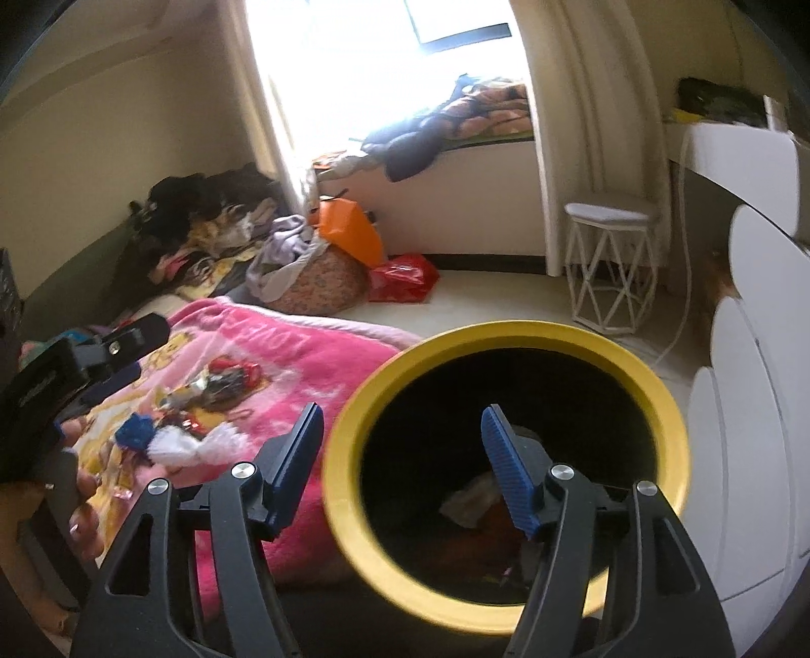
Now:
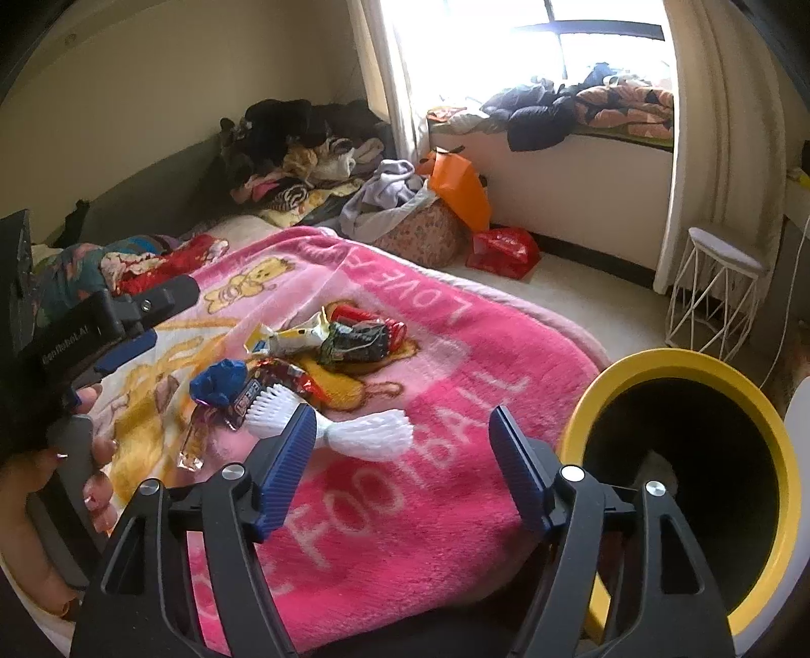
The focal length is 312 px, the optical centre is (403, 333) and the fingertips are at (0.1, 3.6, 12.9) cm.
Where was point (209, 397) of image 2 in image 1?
[128, 442]
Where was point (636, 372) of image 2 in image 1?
[425, 357]
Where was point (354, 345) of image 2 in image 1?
[220, 388]
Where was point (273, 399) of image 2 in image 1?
[166, 435]
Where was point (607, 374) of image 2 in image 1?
[391, 365]
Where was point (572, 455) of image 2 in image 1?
[341, 438]
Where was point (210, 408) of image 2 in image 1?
[131, 452]
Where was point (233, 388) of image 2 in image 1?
[144, 435]
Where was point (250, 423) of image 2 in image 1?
[151, 453]
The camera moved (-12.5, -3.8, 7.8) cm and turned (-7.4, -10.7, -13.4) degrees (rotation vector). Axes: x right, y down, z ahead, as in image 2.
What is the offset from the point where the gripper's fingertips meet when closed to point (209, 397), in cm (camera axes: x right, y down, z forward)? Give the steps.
Same point in image 1: (128, 442)
Lens distortion: too large to triangulate
Depth by eye ≈ 25.3 cm
Right of the camera ≈ -18.7 cm
Down from the camera ≈ 6.2 cm
From the fingertips = (right, down, depth) - fingertips = (-18.7, 6.2, 25.3) - (0.1, 3.6, 12.9) = (-18.8, 2.6, 12.4) cm
Would closing now pinch that exact spot? no
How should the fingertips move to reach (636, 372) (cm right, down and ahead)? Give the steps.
Same point in image 1: (425, 357)
Lens distortion: too large to triangulate
Depth by eye ≈ 21.1 cm
Right of the camera ≈ 20.1 cm
Down from the camera ≈ 3.4 cm
From the fingertips = (right, down, depth) - fingertips = (20.1, 3.4, 21.1) - (0.1, 3.6, 12.9) = (20.0, -0.2, 8.2) cm
Would closing now pinch that exact spot? no
